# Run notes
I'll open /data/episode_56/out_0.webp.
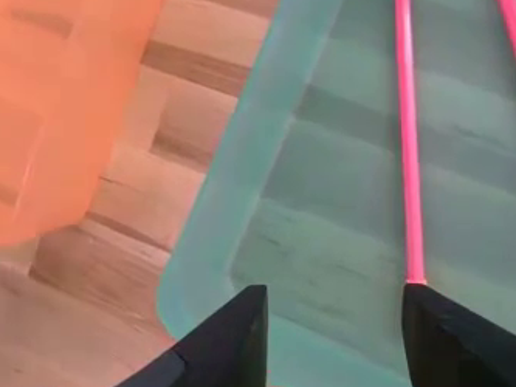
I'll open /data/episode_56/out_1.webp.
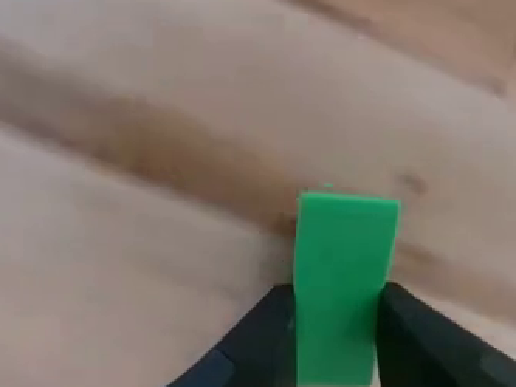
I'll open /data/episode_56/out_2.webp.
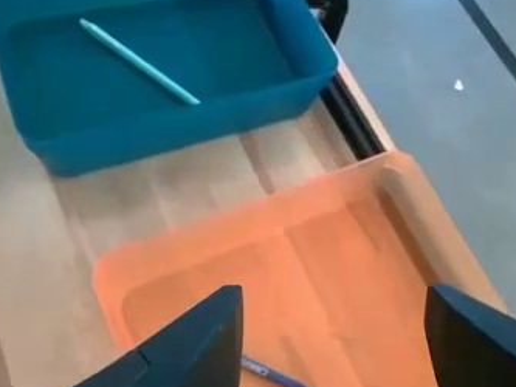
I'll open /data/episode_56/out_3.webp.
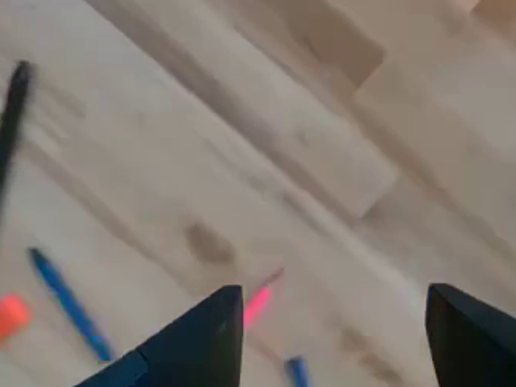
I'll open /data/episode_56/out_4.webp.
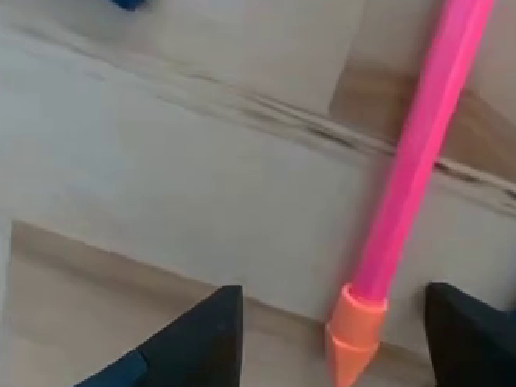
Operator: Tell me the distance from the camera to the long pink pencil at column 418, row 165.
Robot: Roughly 9.1 cm.
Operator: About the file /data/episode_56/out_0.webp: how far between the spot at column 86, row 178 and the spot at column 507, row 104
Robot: Roughly 21.9 cm.
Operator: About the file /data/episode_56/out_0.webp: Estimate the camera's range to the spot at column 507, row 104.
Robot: Roughly 24.2 cm.
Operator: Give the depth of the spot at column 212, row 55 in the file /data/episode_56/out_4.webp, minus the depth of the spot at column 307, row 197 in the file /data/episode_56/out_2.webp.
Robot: -30.0 cm.
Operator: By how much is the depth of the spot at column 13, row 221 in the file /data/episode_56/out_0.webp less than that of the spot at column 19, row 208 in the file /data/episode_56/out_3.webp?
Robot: 10.4 cm.
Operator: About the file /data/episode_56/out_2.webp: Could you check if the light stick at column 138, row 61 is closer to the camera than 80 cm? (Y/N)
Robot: Y.
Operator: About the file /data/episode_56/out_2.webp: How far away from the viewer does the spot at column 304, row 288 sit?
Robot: Roughly 40.3 cm.
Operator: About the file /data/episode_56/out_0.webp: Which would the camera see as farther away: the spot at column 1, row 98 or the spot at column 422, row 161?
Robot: The spot at column 1, row 98.
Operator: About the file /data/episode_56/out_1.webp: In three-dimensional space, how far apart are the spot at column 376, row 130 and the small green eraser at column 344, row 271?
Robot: Roughly 2.9 cm.
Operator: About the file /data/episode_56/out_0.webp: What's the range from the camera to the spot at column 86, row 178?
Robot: Roughly 27.3 cm.
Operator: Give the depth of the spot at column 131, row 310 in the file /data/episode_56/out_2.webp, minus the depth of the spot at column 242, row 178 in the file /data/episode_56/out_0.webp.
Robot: 10.4 cm.
